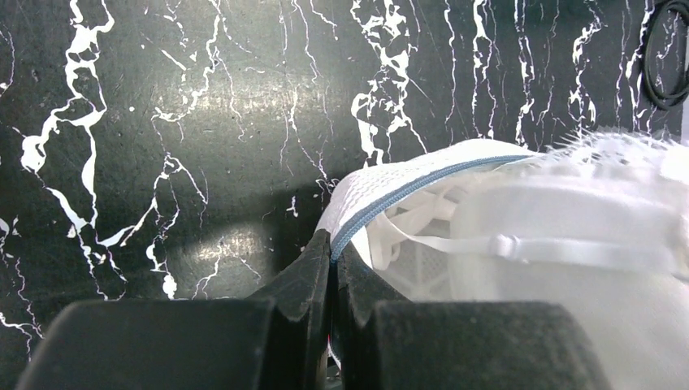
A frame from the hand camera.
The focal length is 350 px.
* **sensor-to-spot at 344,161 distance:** 283 mm
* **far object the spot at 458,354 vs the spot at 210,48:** The spot at 210,48
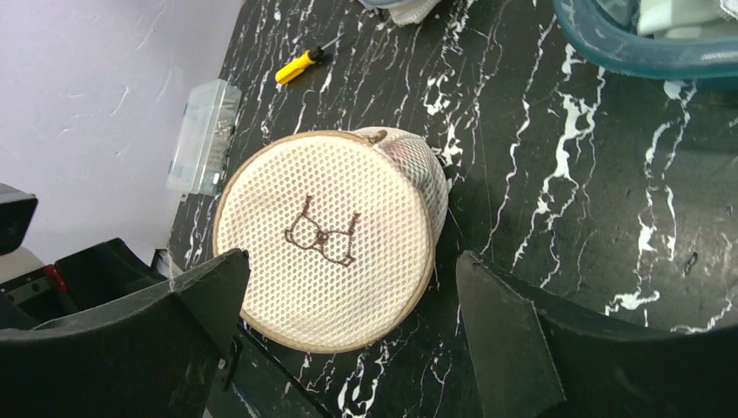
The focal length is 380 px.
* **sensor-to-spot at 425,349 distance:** 314 mm
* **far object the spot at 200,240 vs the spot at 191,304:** The spot at 200,240
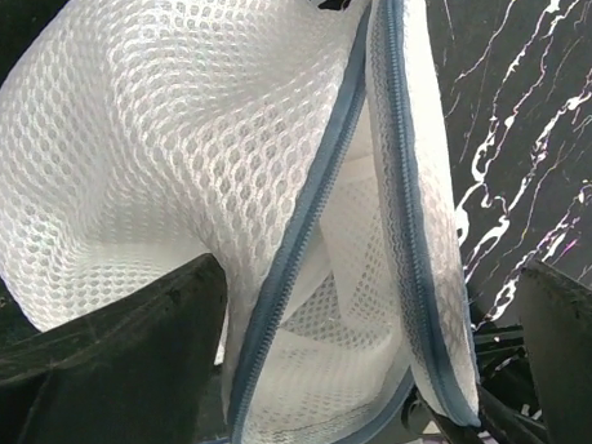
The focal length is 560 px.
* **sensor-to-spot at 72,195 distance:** 170 mm
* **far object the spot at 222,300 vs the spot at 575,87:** The spot at 575,87
